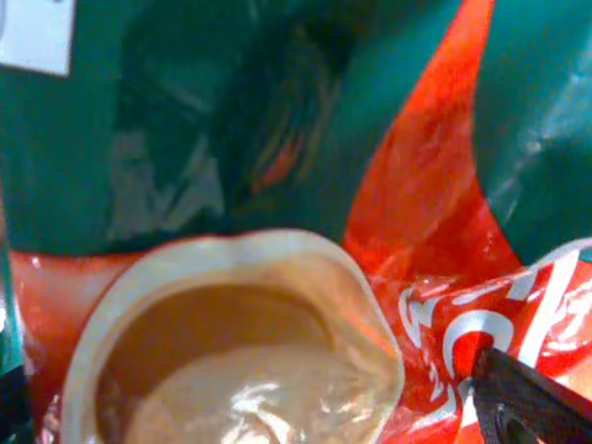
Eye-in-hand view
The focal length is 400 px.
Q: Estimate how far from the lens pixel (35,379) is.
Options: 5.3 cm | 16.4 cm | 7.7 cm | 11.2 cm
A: 7.7 cm
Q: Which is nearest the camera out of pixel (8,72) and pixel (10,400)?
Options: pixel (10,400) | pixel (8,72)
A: pixel (10,400)
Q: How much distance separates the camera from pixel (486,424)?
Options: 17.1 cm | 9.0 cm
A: 9.0 cm
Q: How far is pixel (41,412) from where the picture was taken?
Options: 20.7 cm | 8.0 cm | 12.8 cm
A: 8.0 cm
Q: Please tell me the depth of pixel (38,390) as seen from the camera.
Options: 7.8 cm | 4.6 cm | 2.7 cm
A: 7.8 cm
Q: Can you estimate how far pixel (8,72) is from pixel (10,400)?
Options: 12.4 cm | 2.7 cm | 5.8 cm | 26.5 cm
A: 12.4 cm
